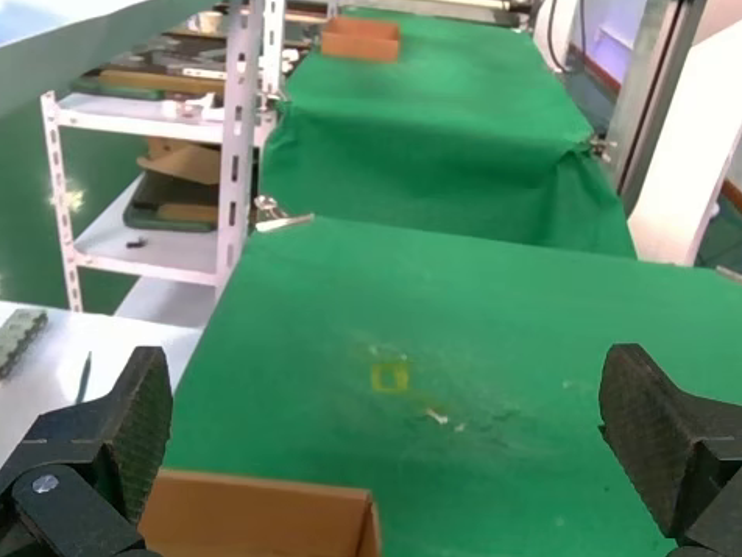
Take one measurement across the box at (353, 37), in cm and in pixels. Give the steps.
True size ~ 17.4 cm
Endpoints: (321, 34), (399, 43)
Size in the image = sqrt((399 - 321)**2 + (43 - 34)**2) = 79 px
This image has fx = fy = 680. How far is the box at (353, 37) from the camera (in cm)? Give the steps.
Depth = focal length * true size / size in the image = 680 * 17.4 / 79 = 149.8 cm
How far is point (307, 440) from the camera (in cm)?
48.8
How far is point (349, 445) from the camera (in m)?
0.489
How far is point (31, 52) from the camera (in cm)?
25.1
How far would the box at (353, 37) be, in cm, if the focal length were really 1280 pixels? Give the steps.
Depth = focal length * true size / size in the image = 1280 * 17.4 / 79 = 281.9 cm
